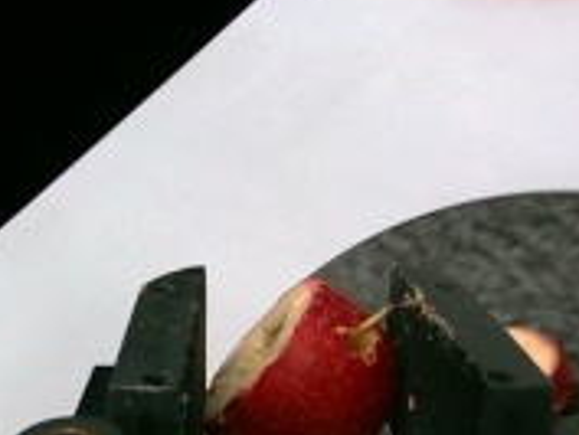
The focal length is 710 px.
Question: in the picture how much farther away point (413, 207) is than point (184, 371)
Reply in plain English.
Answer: by 0.256 m

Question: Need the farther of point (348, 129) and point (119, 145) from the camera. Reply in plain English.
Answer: That would be point (119, 145).

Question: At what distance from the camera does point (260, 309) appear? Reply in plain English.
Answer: Depth: 0.326 m.

